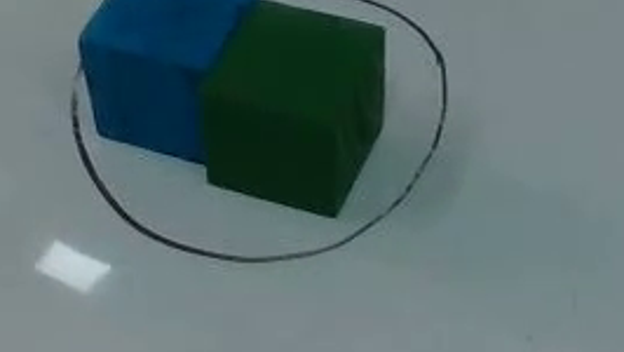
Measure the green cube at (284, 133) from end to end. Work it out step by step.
Physical span: about 6.6 cm
Endpoints: (270, 200), (312, 12)
Span in pixels = sqrt((312 - 270)^2 + (200 - 12)^2) = 193 px
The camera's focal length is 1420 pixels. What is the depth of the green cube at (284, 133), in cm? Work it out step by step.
Depth = focal length * physical span / span in pixels = 1420 * 6.6 / 193 = 48.6 cm
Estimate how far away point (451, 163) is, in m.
0.512
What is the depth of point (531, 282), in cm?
47.3
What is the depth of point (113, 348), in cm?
46.3
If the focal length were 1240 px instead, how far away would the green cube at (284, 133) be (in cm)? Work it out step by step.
Depth = focal length * physical span / span in pixels = 1240 * 6.6 / 193 = 42.4 cm
